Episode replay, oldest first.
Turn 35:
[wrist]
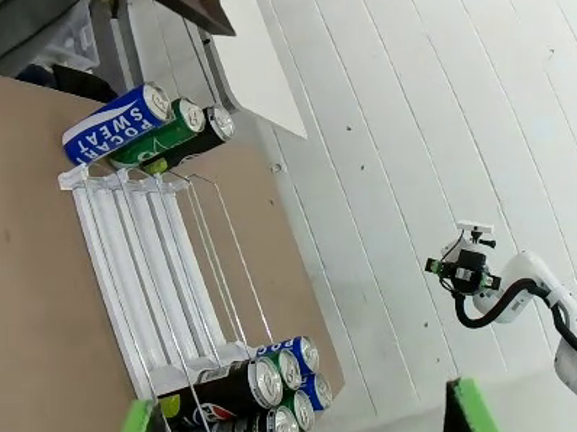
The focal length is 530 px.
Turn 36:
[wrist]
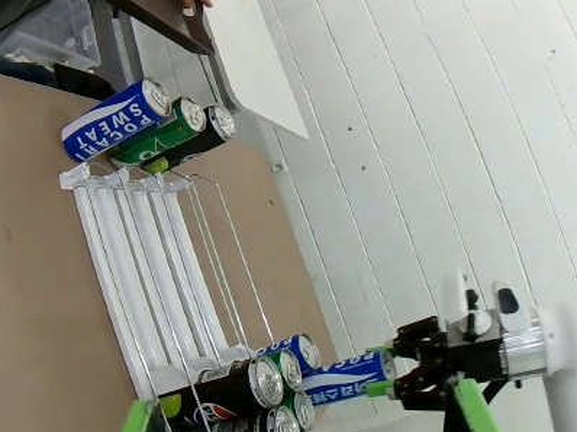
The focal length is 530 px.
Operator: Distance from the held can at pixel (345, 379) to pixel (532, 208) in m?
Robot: 1.57 m.
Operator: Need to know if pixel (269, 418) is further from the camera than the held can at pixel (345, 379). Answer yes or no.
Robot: No.
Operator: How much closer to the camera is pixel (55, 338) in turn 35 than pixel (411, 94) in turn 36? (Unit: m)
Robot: 1.59 m.
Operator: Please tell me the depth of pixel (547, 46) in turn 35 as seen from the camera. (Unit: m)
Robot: 1.88 m.
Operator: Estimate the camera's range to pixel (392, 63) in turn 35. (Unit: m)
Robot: 2.08 m.
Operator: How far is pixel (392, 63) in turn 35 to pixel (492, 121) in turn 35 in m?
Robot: 0.47 m.
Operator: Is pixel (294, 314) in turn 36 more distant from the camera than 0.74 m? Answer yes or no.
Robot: Yes.
